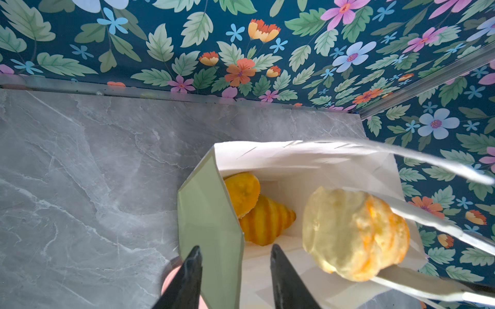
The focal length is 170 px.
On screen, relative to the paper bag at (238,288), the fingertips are higher.
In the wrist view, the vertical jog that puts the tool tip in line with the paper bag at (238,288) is 2 cm down.
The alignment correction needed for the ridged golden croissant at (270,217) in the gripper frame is 6 cm right and 13 cm down.
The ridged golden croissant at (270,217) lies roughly 21 cm from the fingertips.
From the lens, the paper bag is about 10 cm away.
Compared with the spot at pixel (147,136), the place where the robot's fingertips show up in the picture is lower.
